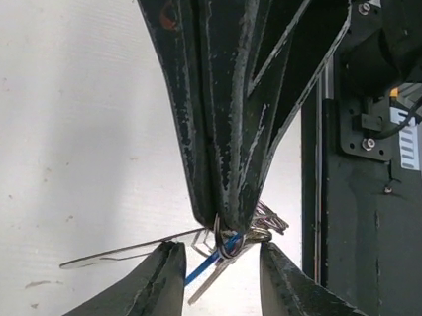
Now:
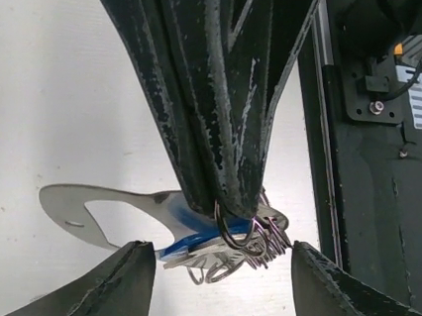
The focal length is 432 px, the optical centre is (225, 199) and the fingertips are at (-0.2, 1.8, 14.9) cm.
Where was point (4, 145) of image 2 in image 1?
[19, 136]
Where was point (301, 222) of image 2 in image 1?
[287, 242]
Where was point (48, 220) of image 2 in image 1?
[51, 212]
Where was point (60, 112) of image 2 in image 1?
[75, 112]
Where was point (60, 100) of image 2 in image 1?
[77, 101]
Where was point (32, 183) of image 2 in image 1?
[41, 176]
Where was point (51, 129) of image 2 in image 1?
[64, 127]
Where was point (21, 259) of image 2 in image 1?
[22, 246]
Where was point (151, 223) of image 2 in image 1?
[147, 226]
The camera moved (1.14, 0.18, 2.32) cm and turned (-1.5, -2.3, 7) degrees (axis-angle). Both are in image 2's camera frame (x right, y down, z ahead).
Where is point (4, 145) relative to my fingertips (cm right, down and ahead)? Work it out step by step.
Match in image 1: (19, 136)
Lens distortion: small
Corrected for the turn = (19, 136) rotated by (1.5, 2.3, -7) degrees = (33, 150)
Disparity in x = 33 − 4 = 29 px
Pixels from centre = 33 − 225 = -192 px
Depth = (focal length × move right − pixels from centre × move ahead) ÷ disparity = (432 × 1.14 − (-192) × 2.32) ÷ 29 = (492.48 − (-445.44)) ÷ 29 = 937.92 ÷ 29 = 32.3 cm
Right of the camera ≈ -16.7 cm
Down from the camera ≈ -4.1 cm
Offset = (right, down, depth) − fingertips = (-16.7, -4.1, 32.3) − (-0.2, 1.8, 14.9) = (-16.5, -5.9, 17.4) cm
Would the fingertips close on that exact spot? no
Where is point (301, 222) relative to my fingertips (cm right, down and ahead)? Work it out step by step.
Match in image 1: (287, 242)
Lens distortion: small
Corrected for the turn = (287, 242) rotated by (1.5, 2.3, -7) degrees = (309, 222)
Disparity in x = 309 − 301 = 8 px, too small to triangulate
Depth by eye ≈ 38.9 cm
Right of the camera = (x − centre x) × depth ÷ focal length = (301 − 225) × 38.9 ÷ 432 = 6.8 cm
Down from the camera = (y − centre y) × depth ÷ focal length = (222 − 199) × 38.9 ÷ 432 = 2.1 cm
Offset = (right, down, depth) − fingertips = (6.8, 2.1, 38.9) − (-0.2, 1.8, 14.9) = (7.0, 0.3, 24.0) cm
Would the fingertips close on that exact spot? no
